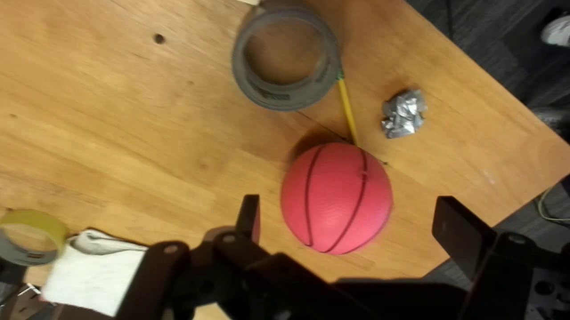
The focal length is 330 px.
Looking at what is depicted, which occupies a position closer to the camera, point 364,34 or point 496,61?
point 364,34

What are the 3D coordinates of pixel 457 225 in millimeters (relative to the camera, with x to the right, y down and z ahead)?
(73, 27, 140)

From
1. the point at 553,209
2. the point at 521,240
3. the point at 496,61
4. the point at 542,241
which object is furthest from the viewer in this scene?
the point at 542,241

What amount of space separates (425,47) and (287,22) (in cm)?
14.0

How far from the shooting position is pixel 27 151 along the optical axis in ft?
1.19

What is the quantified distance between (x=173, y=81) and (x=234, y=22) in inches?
3.38

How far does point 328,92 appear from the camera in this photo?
0.35 m

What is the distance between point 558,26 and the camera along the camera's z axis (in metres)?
1.19

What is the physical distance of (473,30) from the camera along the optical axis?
1230 millimetres

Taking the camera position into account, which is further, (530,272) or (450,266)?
(450,266)

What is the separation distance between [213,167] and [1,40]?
0.748 ft

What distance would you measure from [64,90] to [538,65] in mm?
1629

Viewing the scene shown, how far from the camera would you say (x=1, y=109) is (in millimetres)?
333

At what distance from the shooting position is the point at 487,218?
1.565ft

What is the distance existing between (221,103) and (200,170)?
94mm

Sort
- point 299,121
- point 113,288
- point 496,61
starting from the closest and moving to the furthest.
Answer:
point 299,121 → point 113,288 → point 496,61

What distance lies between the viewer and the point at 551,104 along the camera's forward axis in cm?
134.0

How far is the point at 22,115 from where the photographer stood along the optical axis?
0.34 meters

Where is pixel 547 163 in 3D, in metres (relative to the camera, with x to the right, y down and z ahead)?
(0.336, 0.002, 0.423)

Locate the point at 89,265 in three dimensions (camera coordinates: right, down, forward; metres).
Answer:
(-0.275, 0.144, 0.455)

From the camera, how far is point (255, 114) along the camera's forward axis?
0.35 meters

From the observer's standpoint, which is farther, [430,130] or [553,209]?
[553,209]

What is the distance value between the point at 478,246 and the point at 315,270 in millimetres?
421
